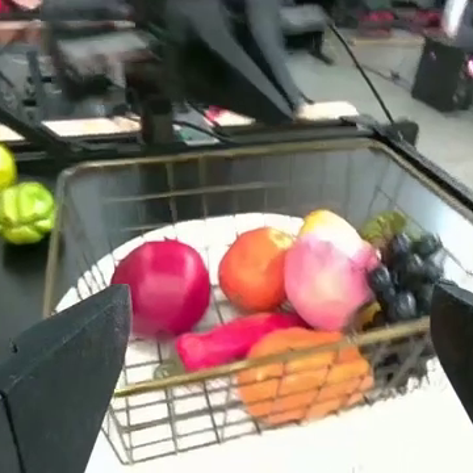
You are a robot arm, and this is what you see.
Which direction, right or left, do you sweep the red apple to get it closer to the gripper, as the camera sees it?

right

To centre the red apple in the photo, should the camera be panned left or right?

left

